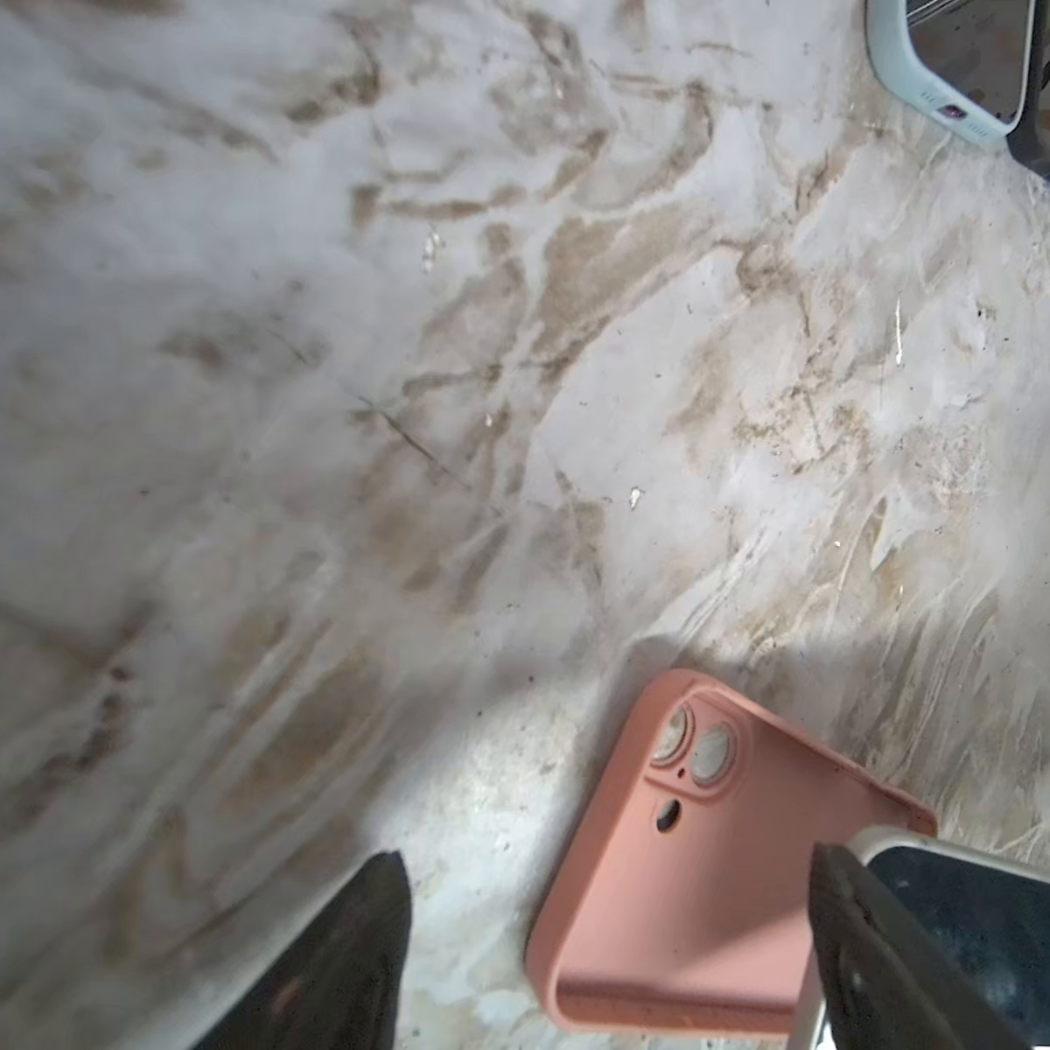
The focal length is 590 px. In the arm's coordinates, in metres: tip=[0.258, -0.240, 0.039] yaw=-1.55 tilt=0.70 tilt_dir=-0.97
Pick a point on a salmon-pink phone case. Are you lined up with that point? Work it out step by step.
Salmon-pink phone case: pixel (672, 927)
Where the gripper would land, going straight down: (513, 806)
Gap right in the picture ≈ 0.043 m
Gap up in the picture ≈ -0.044 m
Picture right, in the arm's axes = (cos(yaw), sin(yaw)) = (cos(-1.55), sin(-1.55)) = (0.021, -1.000)
Picture up, in the arm's axes = (-sin(yaw), cos(yaw)) = (1.000, 0.021)
Move = gap right × picture right + gap up × picture up = 0.043 × (0.021, -1.000) + (-0.044) × (1.000, 0.021) = (-0.043, -0.044) m
Goal = tip + move = (0.258, -0.240) + (-0.043, -0.044) = (0.215, -0.284) m
Length of the move = √((-0.043)² + (-0.044)²) = 0.062 m
Lined up (within 0.02 m)? 0.062 ≥ 0.02, so no
